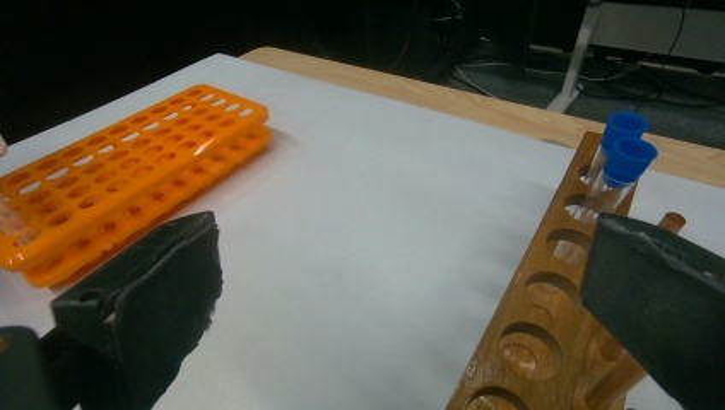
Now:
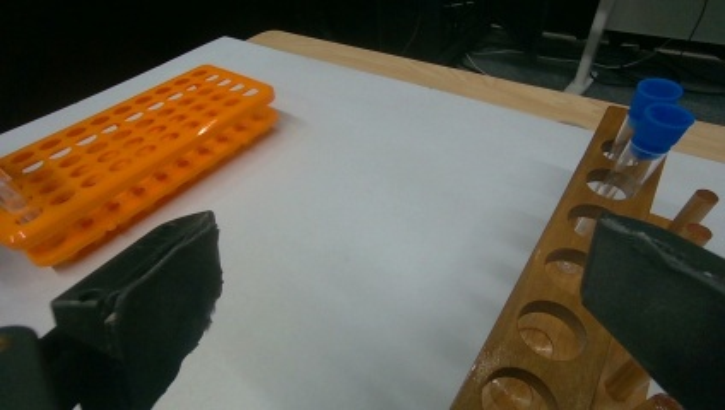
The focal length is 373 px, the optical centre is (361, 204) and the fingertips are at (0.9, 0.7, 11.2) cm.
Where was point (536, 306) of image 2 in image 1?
[516, 328]
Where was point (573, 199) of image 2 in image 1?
[552, 223]
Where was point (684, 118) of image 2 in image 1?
[650, 151]
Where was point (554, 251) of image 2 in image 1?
[534, 274]
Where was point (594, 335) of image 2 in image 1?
[569, 355]
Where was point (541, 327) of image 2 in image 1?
[525, 343]
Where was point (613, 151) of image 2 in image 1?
[590, 175]
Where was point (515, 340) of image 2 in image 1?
[496, 361]
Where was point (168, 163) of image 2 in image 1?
[165, 182]
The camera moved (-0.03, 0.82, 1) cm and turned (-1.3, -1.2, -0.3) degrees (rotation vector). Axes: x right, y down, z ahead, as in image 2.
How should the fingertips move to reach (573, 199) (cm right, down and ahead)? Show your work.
In image 1: (552, 223)
Lens distortion: small
Corrected for the turn = (552, 223) rotated by (1.3, 1.2, 0.3) degrees = (562, 216)
Parallax in y = 216 - 199 = 17 px
Pixels from centre = 216 - 204 = 12 px
Depth = (focal length * move down - pixels from centre * move ahead) / parallax = (373 * 0.82 - 12 * 1) / 17 = (305.86 - 12) / 17 = 293.86 / 17 = 17.3 cm
Right of the camera = (x - centre x) * depth / focal length = (573 - 361) * 17.3 / 373 = 9.8 cm
Down from the camera = (y - centre y) * depth / focal length = (199 - 204) * 17.3 / 373 = -0.2 cm
From the fingertips = (right, down, depth) - fingertips = (9.8, -0.2, 17.3) - (0.9, 0.7, 11.2) = (8.9, -0.9, 6.1) cm
Between the fingers? no
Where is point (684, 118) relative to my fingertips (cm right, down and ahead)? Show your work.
In image 1: (650, 151)
Lens distortion: small
Corrected for the turn = (650, 151) rotated by (1.3, 1.2, 0.3) degrees = (664, 143)
Parallax in y = 143 - 118 = 25 px
Pixels from centre = 143 - 204 = -61 px
Depth = (focal length * move down - pixels from centre * move ahead) / parallax = (373 * 0.82 - (-61) * 1) / 25 = (305.86 - (-61)) / 25 = 366.86 / 25 = 14.7 cm
Right of the camera ~ 12.9 cm
Down from the camera ~ -3.4 cm
From the fingertips = (right, down, depth) - fingertips = (12.9, -3.4, 14.7) - (0.9, 0.7, 11.2) = (12.0, -4.1, 3.5) cm
Between the fingers? no
